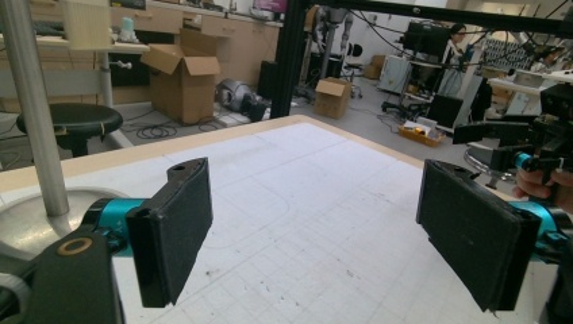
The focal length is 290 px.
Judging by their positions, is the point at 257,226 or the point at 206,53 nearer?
the point at 257,226

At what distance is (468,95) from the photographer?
3206 millimetres

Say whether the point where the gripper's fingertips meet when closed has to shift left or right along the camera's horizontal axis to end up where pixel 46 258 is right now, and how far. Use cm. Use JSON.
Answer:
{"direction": "left", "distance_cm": 5.6}

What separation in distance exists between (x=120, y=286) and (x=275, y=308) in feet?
0.450

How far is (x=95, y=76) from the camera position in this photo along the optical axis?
1739 millimetres

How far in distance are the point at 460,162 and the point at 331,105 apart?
1.300 m

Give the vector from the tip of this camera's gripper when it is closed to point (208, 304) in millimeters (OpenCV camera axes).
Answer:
(-78, 118, 142)

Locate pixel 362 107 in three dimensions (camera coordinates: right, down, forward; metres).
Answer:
(0.968, -0.690, 3.727)

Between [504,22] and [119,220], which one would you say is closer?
[119,220]

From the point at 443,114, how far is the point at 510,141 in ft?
10.598

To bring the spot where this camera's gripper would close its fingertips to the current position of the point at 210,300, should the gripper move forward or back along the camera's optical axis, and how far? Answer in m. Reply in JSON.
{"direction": "forward", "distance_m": 0.146}

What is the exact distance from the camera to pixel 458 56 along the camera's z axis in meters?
3.383

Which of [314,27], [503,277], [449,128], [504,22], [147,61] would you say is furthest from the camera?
[314,27]

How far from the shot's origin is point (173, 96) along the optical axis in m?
2.240

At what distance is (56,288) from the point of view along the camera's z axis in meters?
0.049

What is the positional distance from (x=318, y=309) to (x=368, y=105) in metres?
3.855

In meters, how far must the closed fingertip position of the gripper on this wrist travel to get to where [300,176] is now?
0.382

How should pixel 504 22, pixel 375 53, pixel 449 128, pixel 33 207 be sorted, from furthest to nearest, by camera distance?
pixel 375 53 > pixel 449 128 > pixel 504 22 > pixel 33 207

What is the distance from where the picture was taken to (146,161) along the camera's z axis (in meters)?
0.458

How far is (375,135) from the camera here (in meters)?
2.790

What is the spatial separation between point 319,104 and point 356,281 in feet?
9.576

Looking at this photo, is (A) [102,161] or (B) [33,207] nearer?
(B) [33,207]

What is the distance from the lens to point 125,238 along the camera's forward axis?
0.073m

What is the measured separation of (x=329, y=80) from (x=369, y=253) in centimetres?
297.5

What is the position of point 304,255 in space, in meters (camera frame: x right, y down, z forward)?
(0.020, 0.106, 0.328)

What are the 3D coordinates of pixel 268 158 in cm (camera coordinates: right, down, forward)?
(-3.4, -0.5, 53.5)

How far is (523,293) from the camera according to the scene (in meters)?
0.329
